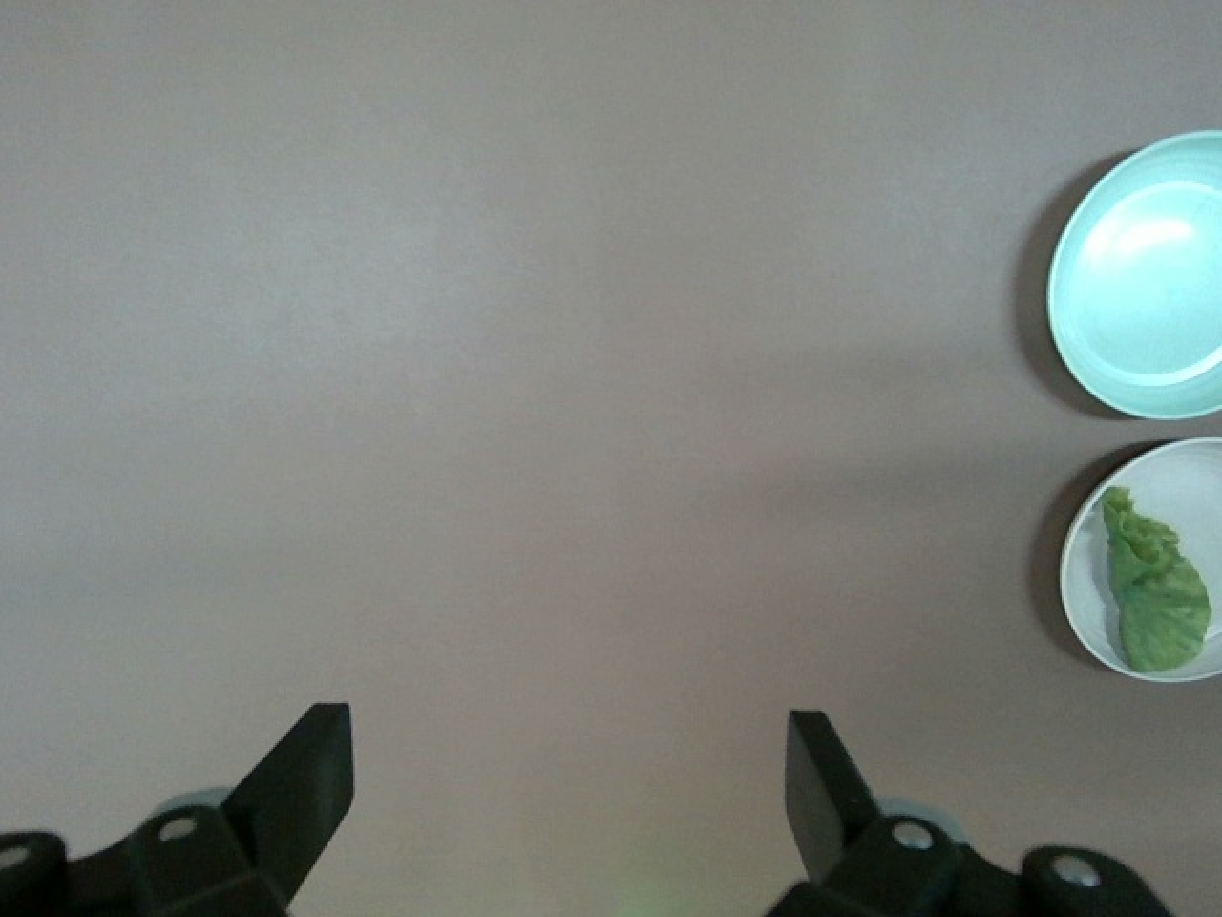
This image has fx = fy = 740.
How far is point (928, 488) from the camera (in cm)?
58.0
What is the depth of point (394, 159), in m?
0.530
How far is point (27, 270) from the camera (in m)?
0.546
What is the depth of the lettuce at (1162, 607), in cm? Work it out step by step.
Actual span ~ 12.8 cm
Edges: (1143, 514), (1175, 669)
Apparent span = sqrt((1175 - 1143)**2 + (669 - 514)**2) = 158 px
Depth = focal length * actual span / apparent span = 740 * 12.8 / 158 = 59.9 cm
